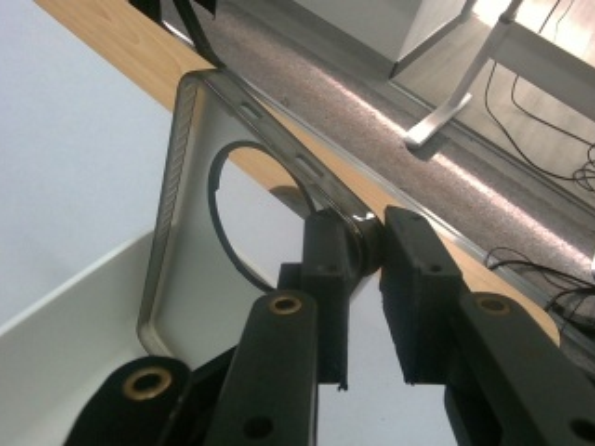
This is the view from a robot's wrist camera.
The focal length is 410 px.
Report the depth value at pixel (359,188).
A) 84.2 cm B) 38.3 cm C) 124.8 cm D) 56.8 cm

B

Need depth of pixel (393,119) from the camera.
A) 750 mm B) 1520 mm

B

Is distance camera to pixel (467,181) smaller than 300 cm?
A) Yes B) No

A

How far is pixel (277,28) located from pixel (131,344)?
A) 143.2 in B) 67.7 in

B

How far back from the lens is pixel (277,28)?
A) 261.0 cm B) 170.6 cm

B

